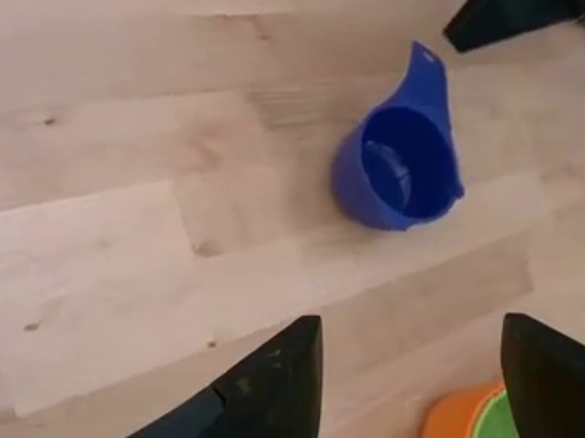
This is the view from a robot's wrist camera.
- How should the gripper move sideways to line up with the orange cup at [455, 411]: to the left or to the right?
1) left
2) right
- 2)
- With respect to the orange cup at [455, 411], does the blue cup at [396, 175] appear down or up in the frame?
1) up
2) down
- 1)
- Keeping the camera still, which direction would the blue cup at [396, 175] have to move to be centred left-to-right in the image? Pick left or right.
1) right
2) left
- 2)
